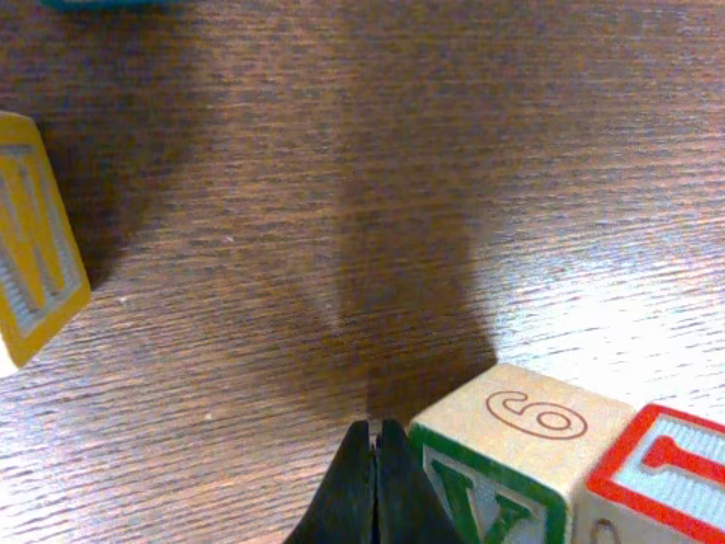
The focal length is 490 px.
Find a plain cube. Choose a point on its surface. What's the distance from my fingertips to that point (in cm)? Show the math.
Where the fingertips would meet: at (377, 447), depth ≈ 9.5 cm
Plain cube: at (512, 437), depth ≈ 8.0 cm
Ahead = object depth - fingertip depth = 8.0 - 9.5 = -1.5 cm
Right of the fingertips ≈ 2.2 cm
Down from the fingertips ≈ -0.7 cm
Total distance = √(ahead² + right² + down²) = √((-1.5)² + 2.2² + (-0.7)²) = 2.8 cm
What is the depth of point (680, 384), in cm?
12.3
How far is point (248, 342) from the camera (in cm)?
9.2
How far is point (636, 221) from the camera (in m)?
0.108
